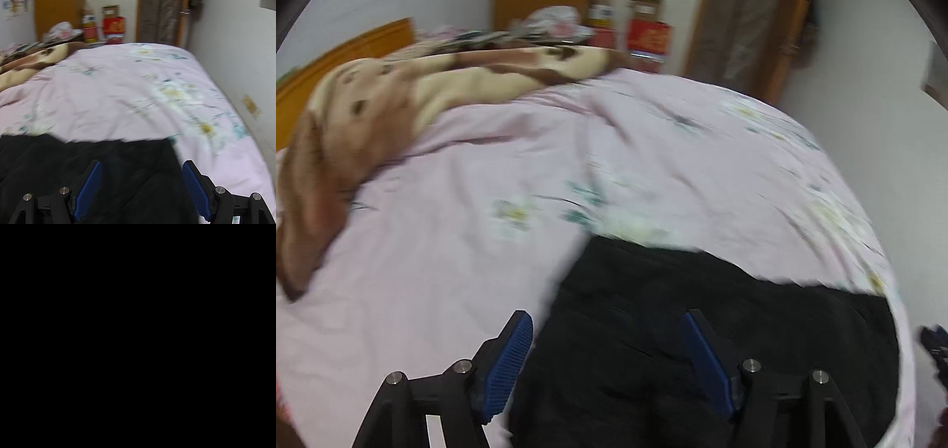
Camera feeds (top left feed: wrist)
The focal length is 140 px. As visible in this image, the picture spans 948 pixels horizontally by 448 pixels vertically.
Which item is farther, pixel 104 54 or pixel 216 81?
pixel 216 81

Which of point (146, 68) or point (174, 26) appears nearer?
point (146, 68)

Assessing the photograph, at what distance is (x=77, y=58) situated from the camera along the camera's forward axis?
33.67 inches

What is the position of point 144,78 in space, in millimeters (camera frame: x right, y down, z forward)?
(29, -149, 609)

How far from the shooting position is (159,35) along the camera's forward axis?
266.2 centimetres

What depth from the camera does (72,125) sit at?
16.60 inches

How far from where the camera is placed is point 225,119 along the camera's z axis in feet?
1.236

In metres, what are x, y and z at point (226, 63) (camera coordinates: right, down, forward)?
(1.002, -0.587, 1.286)

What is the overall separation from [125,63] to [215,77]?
1.338 metres

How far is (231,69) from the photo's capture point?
121.0cm

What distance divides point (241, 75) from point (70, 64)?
57.30 inches

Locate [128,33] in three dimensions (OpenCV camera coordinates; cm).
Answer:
(-18.7, -152.4, 237.7)

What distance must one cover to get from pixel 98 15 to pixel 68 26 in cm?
88.1

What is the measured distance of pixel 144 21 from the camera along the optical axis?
242.4 cm

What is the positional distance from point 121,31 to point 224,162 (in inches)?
101.62

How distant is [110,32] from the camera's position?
7.277 feet

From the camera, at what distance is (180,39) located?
6.112 ft

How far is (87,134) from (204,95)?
433 millimetres

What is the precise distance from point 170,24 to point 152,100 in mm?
2816

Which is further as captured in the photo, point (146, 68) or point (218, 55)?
point (218, 55)

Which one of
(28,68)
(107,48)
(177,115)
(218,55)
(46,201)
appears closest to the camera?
(46,201)

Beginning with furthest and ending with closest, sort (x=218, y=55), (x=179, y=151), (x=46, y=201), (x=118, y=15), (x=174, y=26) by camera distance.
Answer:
1. (x=174, y=26)
2. (x=118, y=15)
3. (x=218, y=55)
4. (x=179, y=151)
5. (x=46, y=201)

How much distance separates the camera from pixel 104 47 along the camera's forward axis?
3.314 ft
